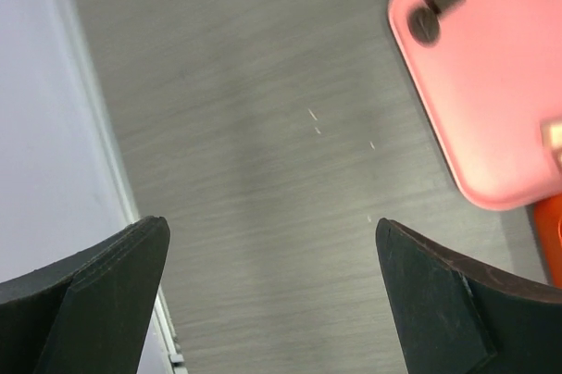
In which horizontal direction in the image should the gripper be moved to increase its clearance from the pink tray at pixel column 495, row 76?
left
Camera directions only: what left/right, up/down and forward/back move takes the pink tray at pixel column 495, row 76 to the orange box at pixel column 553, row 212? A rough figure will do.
1 inch to the right, 5 inches down, 1 inch back
